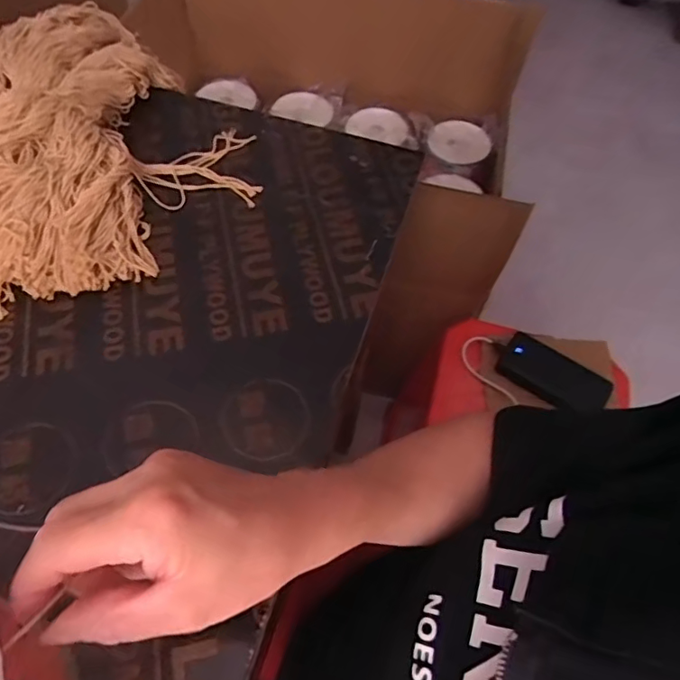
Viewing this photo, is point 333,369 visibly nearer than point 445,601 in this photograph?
No

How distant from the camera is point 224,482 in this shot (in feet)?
0.816

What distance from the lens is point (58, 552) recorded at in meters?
0.211

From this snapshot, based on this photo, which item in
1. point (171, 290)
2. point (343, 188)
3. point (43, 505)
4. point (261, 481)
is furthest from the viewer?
point (343, 188)

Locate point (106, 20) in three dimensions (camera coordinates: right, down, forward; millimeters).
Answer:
(-247, -339, 568)

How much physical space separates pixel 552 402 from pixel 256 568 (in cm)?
62.9

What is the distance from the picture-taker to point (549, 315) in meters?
1.983

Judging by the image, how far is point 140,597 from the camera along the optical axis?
0.726 feet

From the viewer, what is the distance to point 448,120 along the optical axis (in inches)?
42.84

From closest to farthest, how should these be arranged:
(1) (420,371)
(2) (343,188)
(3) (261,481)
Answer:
(3) (261,481) < (2) (343,188) < (1) (420,371)

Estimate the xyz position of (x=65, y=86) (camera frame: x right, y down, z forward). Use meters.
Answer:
(-0.252, -0.233, 0.491)

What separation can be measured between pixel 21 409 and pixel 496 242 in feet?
2.004

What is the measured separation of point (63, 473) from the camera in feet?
1.171

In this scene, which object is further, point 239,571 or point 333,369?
point 333,369

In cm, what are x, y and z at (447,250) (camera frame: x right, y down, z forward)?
(16.0, -13.3, 79.2)

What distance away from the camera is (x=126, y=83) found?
52.6 centimetres

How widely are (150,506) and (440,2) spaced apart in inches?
38.96

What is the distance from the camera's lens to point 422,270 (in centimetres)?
84.4

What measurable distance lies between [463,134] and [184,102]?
692 mm

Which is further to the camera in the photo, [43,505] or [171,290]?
[171,290]

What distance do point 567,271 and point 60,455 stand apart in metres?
1.886

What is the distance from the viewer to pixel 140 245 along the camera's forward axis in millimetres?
458

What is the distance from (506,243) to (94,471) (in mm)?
603
